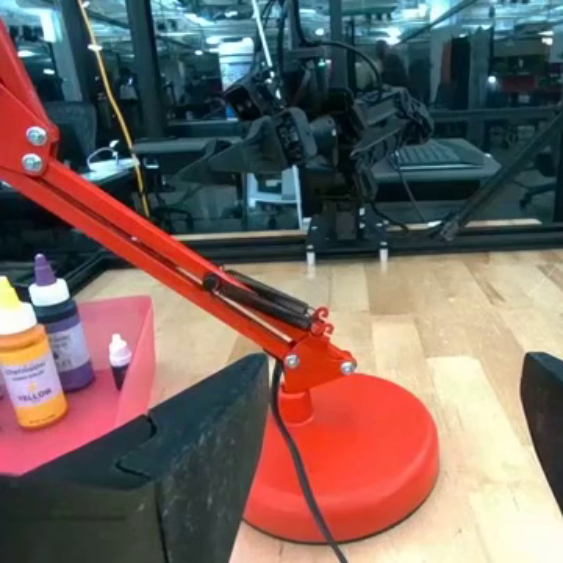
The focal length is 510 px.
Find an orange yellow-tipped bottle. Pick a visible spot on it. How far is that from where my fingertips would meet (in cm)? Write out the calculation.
Where the fingertips would meet: at (401, 374), depth ≈ 11.0 cm
Orange yellow-tipped bottle: at (28, 369), depth ≈ 36.2 cm
Forward = object depth - fingertip depth = 36.2 - 11.0 = 25.2 cm
Right of the fingertips ≈ -24.5 cm
Down from the fingertips ≈ 4.2 cm
Total distance = sqrt(forward^2 + right^2 + down^2) = sqrt(25.2^2 + (-24.5)^2 + 4.2^2) = 35.4 cm
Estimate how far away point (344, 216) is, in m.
0.750
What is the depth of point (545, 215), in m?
0.811
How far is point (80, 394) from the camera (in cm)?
42.7
